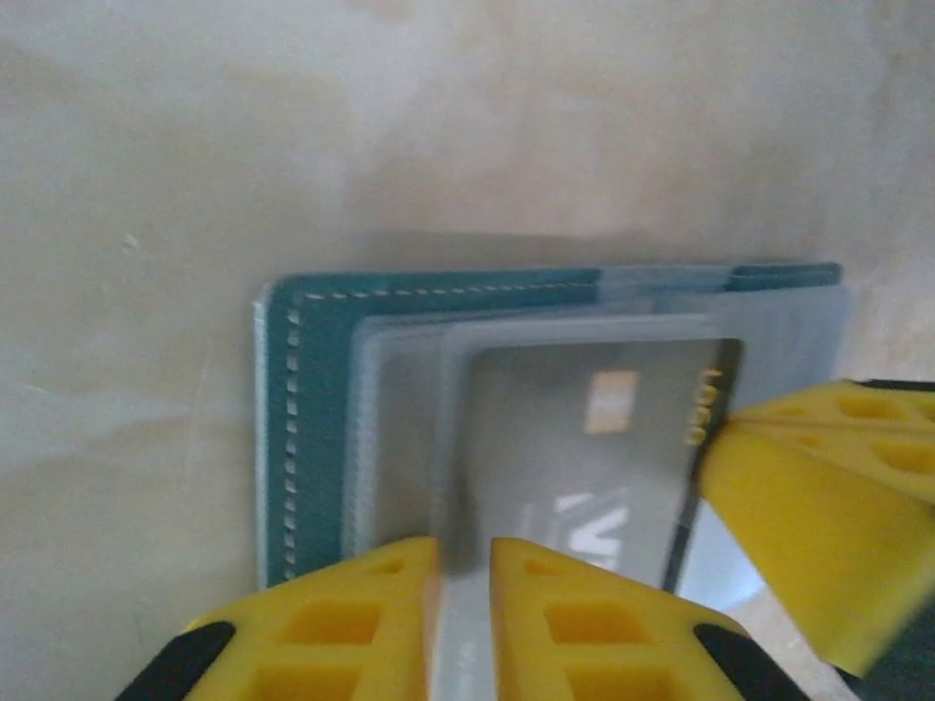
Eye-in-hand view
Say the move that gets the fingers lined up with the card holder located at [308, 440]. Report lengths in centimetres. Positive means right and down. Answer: (-2.1, -2.8)
